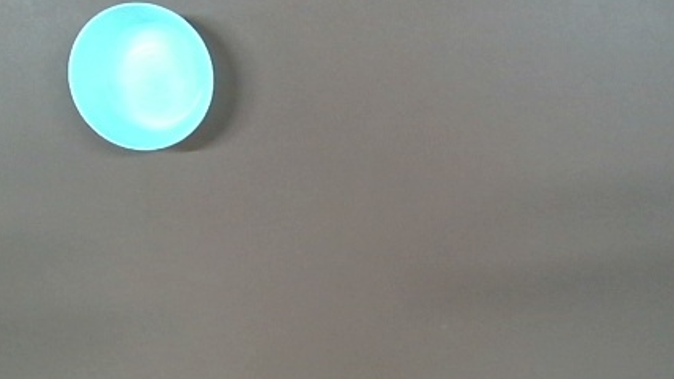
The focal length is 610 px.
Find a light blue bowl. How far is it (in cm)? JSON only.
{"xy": [141, 70], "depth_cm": 53.8}
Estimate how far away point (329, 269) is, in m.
0.58
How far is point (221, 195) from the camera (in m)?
0.57
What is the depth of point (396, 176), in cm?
56.1
